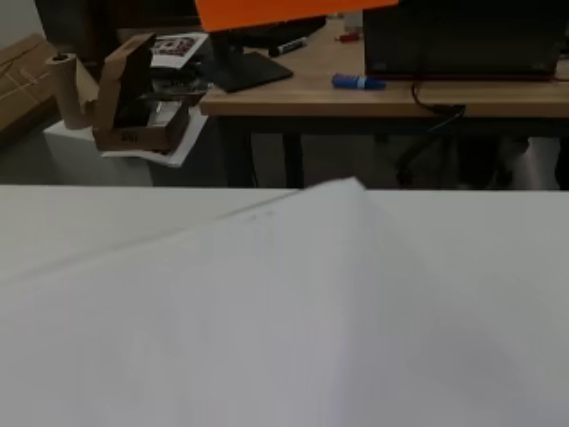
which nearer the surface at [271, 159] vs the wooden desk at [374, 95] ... the wooden desk at [374, 95]
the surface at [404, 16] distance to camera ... 1.0 m
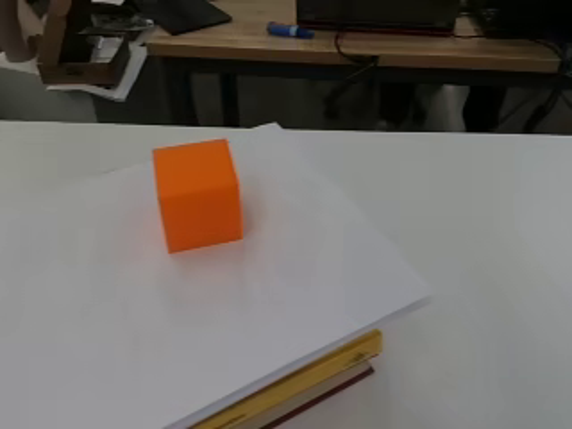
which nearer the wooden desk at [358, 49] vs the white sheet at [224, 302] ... the white sheet
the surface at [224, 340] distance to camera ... 0.3 m
